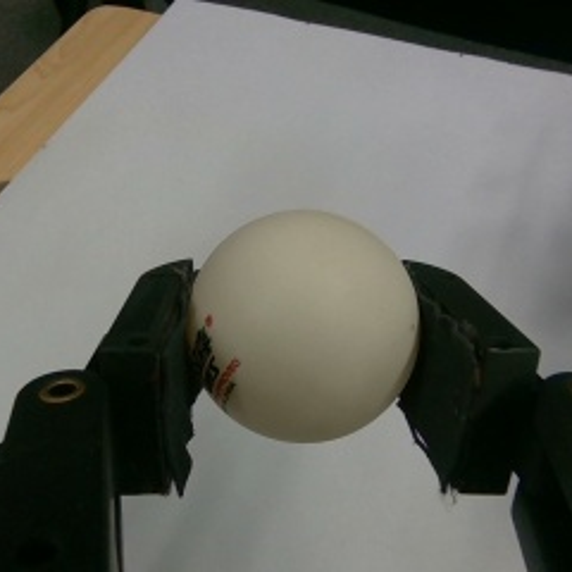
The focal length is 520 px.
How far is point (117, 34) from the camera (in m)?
0.478
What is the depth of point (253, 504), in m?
0.239
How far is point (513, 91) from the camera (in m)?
0.367
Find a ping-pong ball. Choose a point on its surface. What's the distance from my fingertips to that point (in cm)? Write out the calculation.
Where the fingertips would meet: at (292, 321), depth: about 11.4 cm
Ping-pong ball: at (306, 308), depth: about 6.7 cm
Ahead = object depth - fingertip depth = 6.7 - 11.4 = -4.7 cm
Right of the fingertips: about -0.2 cm
Down from the fingertips: about -0.5 cm
Distance = sqrt(ahead^2 + right^2 + down^2) = sqrt((-4.7)^2 + (-0.2)^2 + (-0.5)^2) = 4.7 cm
